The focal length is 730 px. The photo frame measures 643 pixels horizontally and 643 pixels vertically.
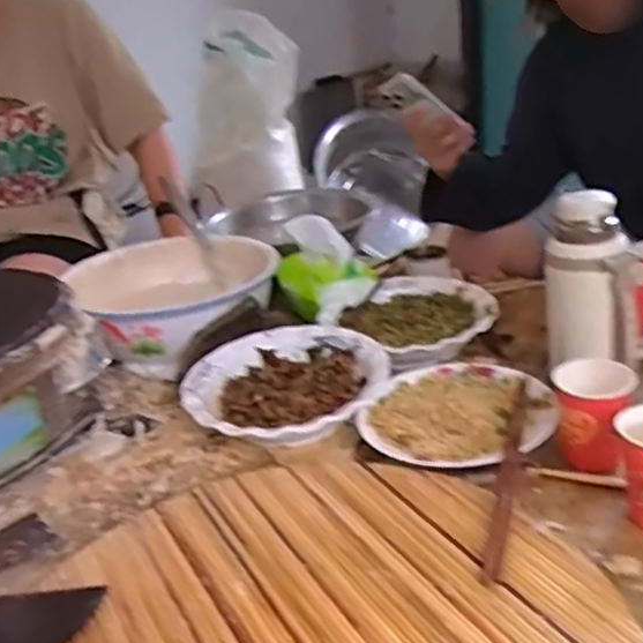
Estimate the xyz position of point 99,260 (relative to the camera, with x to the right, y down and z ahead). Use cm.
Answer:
(-33.5, -9.2, 111.7)

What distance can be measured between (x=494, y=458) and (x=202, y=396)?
334 mm

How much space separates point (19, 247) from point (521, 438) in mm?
1107

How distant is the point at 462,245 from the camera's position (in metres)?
1.366

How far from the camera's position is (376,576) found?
556mm

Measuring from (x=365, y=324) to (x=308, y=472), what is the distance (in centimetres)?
30.2

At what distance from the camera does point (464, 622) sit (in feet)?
1.655

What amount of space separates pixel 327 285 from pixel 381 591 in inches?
22.05

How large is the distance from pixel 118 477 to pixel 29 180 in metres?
0.867

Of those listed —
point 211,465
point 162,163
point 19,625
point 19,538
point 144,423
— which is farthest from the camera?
point 162,163

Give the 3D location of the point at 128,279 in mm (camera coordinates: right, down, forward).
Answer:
(-289, -62, 1107)

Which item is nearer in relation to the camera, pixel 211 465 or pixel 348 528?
pixel 348 528

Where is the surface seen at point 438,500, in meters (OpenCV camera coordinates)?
(0.100, 0.153, 0.621)

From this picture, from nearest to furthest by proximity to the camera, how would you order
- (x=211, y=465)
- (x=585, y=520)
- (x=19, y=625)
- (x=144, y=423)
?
(x=19, y=625) < (x=585, y=520) < (x=211, y=465) < (x=144, y=423)

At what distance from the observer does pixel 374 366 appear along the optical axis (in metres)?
0.792

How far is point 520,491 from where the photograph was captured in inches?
25.17

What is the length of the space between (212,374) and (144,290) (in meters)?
0.324

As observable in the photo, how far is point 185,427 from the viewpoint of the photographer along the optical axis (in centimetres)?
80.8

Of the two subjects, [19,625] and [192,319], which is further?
[192,319]

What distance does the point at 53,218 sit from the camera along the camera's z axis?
1.429 meters

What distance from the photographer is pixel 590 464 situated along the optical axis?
64.9 centimetres

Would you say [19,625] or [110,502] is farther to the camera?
[110,502]

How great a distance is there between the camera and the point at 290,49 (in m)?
2.030
